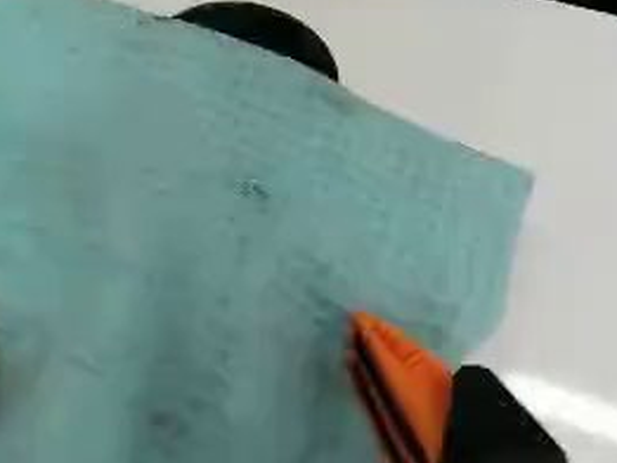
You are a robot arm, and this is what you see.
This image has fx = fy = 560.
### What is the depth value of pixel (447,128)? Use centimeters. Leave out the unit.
26

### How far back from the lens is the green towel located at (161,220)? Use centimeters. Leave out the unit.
19

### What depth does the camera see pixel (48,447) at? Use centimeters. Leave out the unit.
15

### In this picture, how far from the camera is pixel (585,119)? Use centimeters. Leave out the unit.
28

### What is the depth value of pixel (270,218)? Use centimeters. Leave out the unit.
20

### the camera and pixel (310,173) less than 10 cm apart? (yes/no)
no

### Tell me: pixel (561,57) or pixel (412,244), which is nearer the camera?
pixel (412,244)

